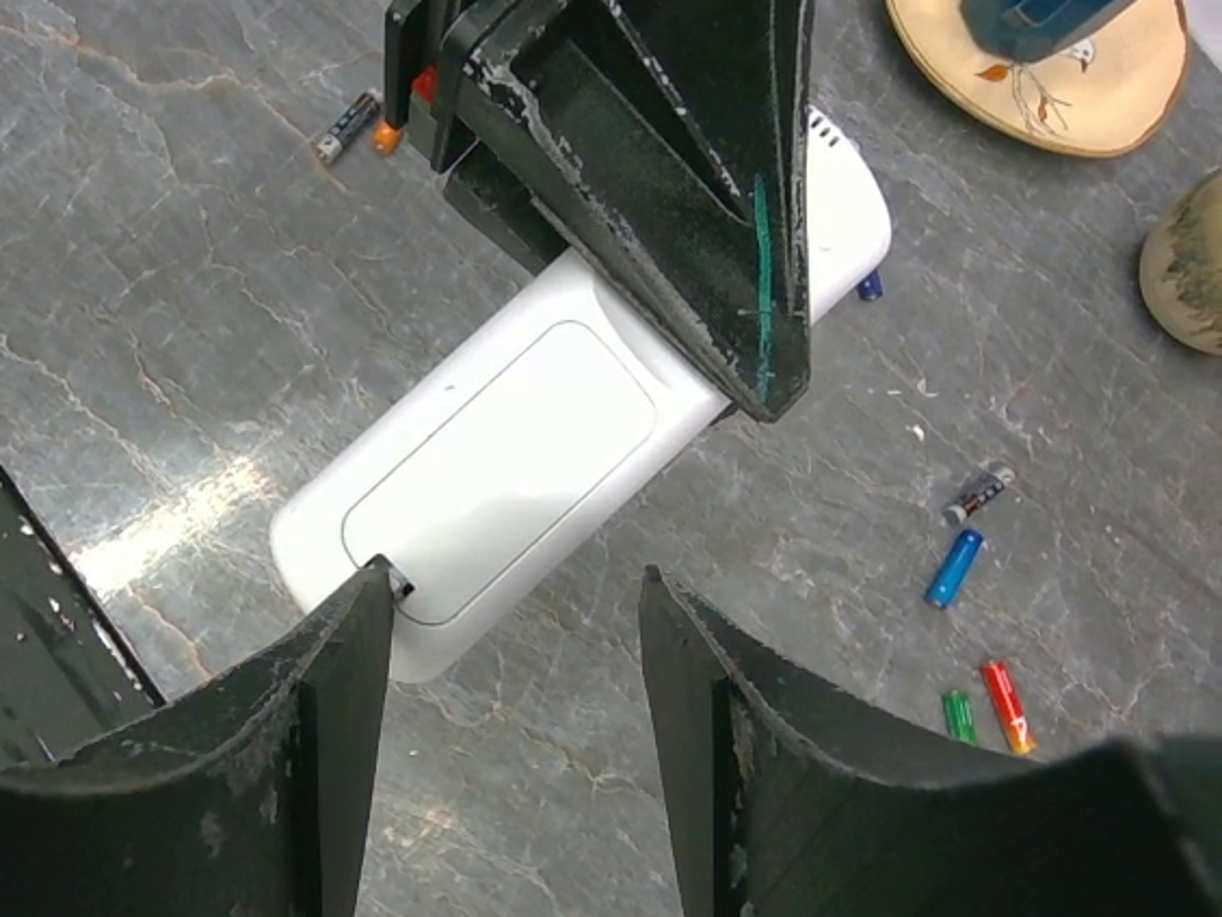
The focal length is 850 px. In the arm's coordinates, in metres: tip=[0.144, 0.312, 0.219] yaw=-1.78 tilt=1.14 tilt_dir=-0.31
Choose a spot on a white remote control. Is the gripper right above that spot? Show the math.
White remote control: pixel (526, 450)
Spot straight below the gripper: (500, 595)
Error right in the image ≈ 0.003 m
Error up in the image ≈ 0.025 m
Image right, in the arm's axes = (cos(yaw), sin(yaw)) = (cos(-1.78), sin(-1.78)) = (-0.208, -0.978)
Image up, in the arm's axes = (-sin(yaw), cos(yaw)) = (0.978, -0.208)
Move = error right × image right + error up × image up = 0.003 × (-0.208, -0.978) + 0.025 × (0.978, -0.208) = (0.024, -0.008) m
Target = tip + move = (0.144, 0.312) + (0.024, -0.008) = (0.168, 0.304) m
Length of the move = √(0.024² + (-0.008)²) = 0.025 m
Lined up (within 0.02 m)? 0.025 ≥ 0.02, so no
